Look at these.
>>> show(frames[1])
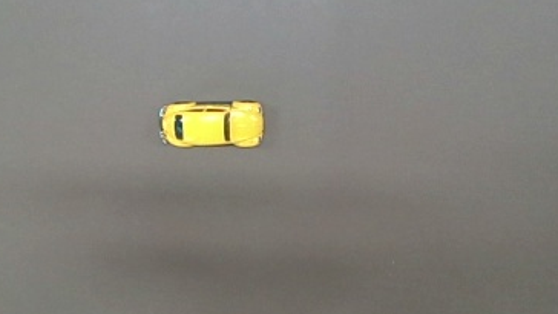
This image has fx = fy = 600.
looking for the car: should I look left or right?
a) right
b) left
b
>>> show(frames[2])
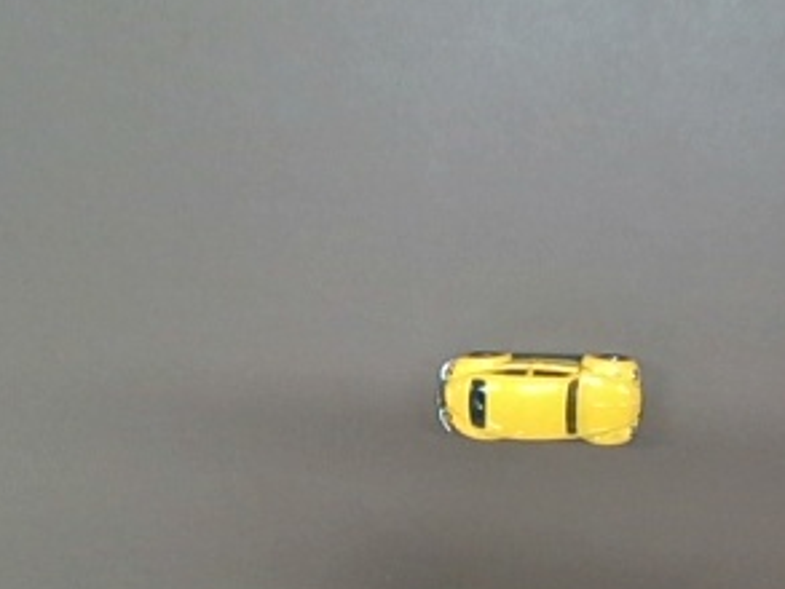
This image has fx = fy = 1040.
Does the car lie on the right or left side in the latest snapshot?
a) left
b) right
b
